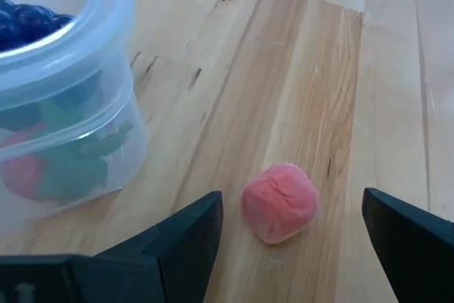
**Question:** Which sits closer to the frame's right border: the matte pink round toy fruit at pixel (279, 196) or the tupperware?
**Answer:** The matte pink round toy fruit.

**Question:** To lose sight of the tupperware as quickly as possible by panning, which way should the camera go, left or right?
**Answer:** Right.

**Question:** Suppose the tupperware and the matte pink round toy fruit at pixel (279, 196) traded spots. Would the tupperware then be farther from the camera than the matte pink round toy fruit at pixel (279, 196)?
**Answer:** Yes.

